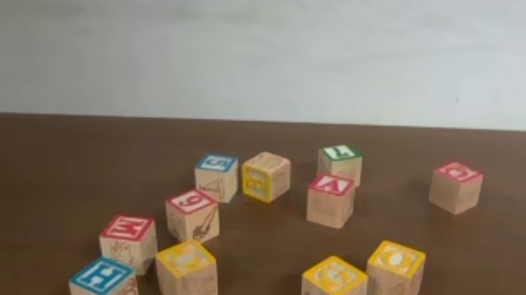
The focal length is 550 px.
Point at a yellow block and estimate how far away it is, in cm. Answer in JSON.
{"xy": [332, 275], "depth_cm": 34.3}
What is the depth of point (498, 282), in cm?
38.2
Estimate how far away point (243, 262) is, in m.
0.401
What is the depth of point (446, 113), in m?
0.618
